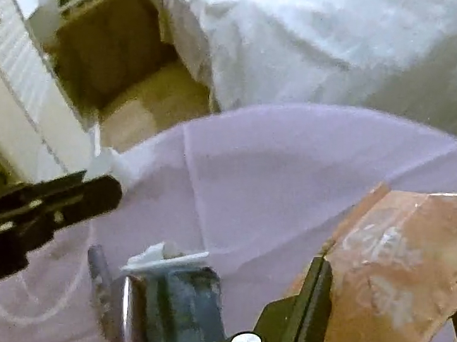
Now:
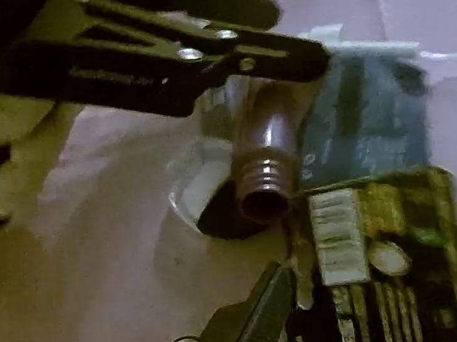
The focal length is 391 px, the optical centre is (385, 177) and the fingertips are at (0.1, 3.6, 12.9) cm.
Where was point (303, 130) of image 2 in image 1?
[145, 333]
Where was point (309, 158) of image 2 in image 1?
out of view
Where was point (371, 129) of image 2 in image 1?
[182, 326]
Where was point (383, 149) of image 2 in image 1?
[192, 339]
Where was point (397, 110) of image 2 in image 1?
[193, 310]
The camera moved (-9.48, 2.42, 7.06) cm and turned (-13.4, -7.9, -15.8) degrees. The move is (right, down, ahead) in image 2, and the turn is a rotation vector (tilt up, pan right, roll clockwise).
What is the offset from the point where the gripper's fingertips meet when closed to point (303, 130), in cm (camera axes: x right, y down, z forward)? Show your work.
Match in image 1: (145, 333)
Lens distortion: too large to triangulate
Depth by eye: about 15.0 cm
Right of the camera = (x - centre x) * depth / focal length = (303 - 385) * 15.0 / 391 = -3.1 cm
Down from the camera = (y - centre y) * depth / focal length = (130 - 177) * 15.0 / 391 = -1.8 cm
From the fingertips = (right, down, depth) - fingertips = (-3.1, -1.8, 15.0) - (0.1, 3.6, 12.9) = (-3.2, -5.4, 2.1) cm
Between the fingers? no
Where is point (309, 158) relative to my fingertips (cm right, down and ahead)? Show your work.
Match in image 1: out of view, so can't triangulate
Depth by eye: about 14.4 cm
Right of the camera = (x - centre x) * depth / focal length = (309 - 385) * 14.4 / 391 = -2.8 cm
Down from the camera = (y - centre y) * depth / focal length = (158 - 177) * 14.4 / 391 = -0.7 cm
From the fingertips = (right, down, depth) - fingertips = (-2.8, -0.7, 14.4) - (0.1, 3.6, 12.9) = (-2.9, -4.3, 1.5) cm
Between the fingers? no
